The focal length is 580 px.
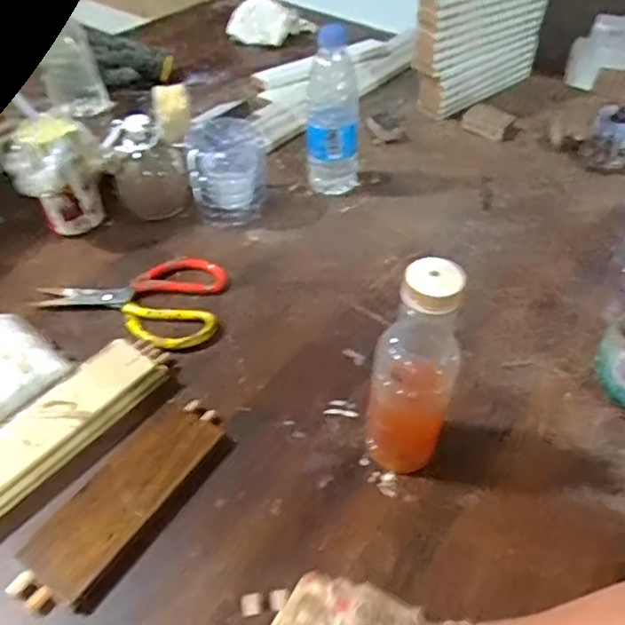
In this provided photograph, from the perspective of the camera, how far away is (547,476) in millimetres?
510

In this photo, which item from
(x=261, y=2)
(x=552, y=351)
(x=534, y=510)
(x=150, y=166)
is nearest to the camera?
(x=534, y=510)

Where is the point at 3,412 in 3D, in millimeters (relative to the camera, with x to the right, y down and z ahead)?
(-268, 87, 506)

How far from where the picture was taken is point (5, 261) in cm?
68.9

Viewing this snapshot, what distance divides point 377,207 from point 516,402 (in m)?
0.325

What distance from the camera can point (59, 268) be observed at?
67.8 centimetres

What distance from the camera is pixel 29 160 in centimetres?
65.4

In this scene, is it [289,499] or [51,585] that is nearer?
[51,585]

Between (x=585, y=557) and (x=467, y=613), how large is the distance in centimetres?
11.0

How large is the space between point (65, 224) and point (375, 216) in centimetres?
38.6

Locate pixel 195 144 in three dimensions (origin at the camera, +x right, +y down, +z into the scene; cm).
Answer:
(-14.1, -20.3, 70.3)

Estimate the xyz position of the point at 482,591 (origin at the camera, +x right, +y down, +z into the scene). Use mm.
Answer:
(130, 213, 445)

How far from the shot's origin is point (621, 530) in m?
0.482

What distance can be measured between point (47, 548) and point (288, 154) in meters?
0.645

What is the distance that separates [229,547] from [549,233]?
55.0 centimetres

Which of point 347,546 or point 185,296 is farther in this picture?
point 185,296

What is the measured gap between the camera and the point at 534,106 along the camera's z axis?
3.216ft

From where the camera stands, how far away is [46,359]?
528 mm

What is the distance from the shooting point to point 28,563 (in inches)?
17.22

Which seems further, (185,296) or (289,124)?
(289,124)

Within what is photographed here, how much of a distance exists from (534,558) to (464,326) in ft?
0.768

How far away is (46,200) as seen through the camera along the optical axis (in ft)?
2.204

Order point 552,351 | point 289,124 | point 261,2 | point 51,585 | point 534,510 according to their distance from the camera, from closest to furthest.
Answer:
1. point 51,585
2. point 534,510
3. point 552,351
4. point 289,124
5. point 261,2
